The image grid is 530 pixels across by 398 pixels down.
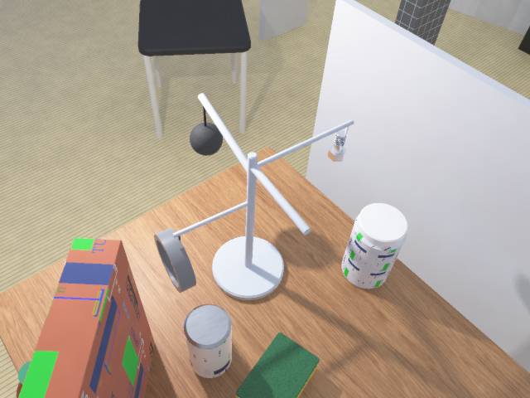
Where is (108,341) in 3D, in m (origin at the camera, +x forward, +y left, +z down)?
(0.501, 0.167, 0.152)

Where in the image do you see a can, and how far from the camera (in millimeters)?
(209,340), 629 millimeters

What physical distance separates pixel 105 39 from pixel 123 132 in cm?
79.2

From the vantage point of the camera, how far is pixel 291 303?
804 mm

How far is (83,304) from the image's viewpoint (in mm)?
477

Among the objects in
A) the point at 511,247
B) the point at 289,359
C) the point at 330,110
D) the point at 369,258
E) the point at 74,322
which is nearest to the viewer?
the point at 74,322

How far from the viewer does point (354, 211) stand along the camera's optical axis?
1.19 meters

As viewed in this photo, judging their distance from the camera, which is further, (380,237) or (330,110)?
(330,110)

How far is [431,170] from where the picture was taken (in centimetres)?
92.0

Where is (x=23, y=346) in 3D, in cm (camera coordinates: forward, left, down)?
(73.5, 37.9, 23.1)

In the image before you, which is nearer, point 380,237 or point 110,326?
point 110,326

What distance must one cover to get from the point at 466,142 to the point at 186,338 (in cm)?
57.6

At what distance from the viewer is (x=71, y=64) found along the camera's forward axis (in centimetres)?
246.0

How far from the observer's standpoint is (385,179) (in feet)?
3.40

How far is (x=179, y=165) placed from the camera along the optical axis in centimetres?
203.5

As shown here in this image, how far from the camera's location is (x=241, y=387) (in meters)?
0.67

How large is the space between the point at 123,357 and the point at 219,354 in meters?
0.14

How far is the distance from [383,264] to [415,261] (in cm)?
36.8
